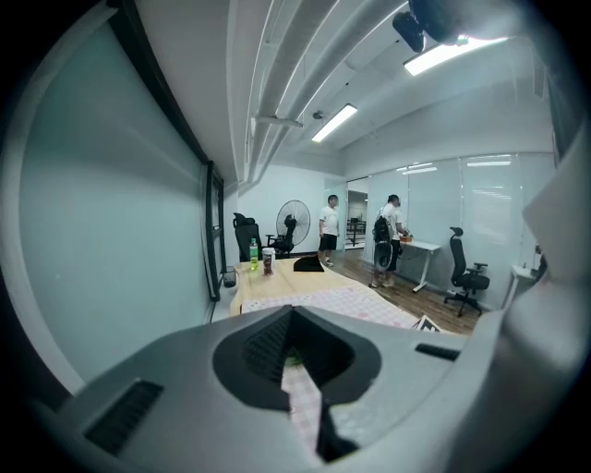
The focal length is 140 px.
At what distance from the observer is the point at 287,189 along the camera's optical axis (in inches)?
139.30

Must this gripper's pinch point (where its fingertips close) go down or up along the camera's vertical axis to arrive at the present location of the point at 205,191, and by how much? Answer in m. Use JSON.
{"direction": "up", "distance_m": 0.546}

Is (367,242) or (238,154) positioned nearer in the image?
(238,154)

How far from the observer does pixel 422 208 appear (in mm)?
2115

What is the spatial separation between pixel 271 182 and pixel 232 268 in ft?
7.348

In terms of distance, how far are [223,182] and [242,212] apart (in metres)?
1.166

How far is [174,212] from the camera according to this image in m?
0.746

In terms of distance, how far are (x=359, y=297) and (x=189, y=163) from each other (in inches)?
61.59

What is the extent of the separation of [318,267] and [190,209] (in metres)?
1.211

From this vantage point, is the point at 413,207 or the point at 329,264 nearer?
the point at 413,207

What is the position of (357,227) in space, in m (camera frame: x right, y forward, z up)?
(2.144, 4.545, 0.331)

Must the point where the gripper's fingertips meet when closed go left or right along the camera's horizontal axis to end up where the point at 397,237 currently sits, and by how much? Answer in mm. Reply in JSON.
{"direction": "right", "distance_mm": 1635}

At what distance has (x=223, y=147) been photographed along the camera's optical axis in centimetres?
101.8

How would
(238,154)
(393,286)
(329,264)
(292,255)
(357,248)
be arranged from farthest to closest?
(357,248) > (292,255) > (329,264) > (393,286) > (238,154)

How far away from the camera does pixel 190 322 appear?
827mm

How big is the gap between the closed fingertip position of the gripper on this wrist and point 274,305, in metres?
0.581

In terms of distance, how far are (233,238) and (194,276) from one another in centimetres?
134.4

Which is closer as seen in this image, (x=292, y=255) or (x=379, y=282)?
(x=379, y=282)

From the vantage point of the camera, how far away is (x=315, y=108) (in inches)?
81.11

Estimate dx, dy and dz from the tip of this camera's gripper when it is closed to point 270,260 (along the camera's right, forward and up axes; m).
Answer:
(-0.177, 0.806, -0.105)

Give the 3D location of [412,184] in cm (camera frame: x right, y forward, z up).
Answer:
(237.6, 224.5, 108.1)

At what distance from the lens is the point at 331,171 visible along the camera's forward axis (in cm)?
395.2

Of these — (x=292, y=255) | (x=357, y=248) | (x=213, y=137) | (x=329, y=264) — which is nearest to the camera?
(x=213, y=137)

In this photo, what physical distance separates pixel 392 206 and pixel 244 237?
2.297 meters

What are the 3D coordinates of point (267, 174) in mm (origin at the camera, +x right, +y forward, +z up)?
(-702, 3275, 1584)

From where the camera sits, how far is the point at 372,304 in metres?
0.609

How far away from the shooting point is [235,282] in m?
1.989
